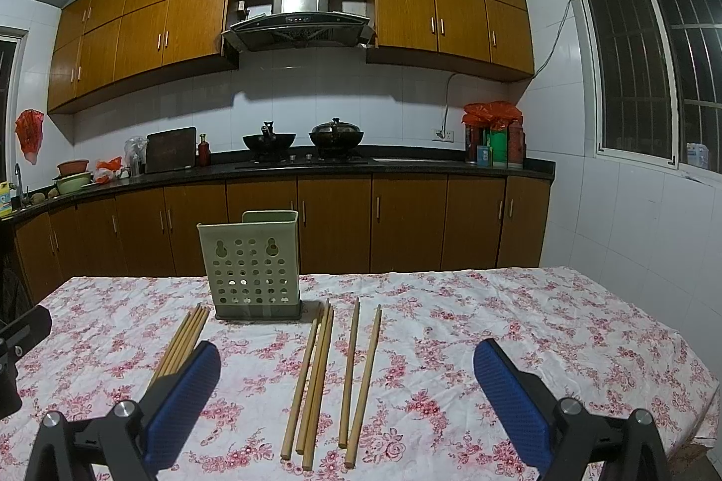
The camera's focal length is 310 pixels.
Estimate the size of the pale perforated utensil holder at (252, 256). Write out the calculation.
Actual size ≈ 15.6 cm
Edge pixels: (247, 212), (249, 319)
Size in the image = sqrt((249 - 247)^2 + (319 - 212)^2) = 107 px
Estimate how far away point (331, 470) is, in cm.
20.4
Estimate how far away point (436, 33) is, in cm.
142.3
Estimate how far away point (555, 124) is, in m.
1.463
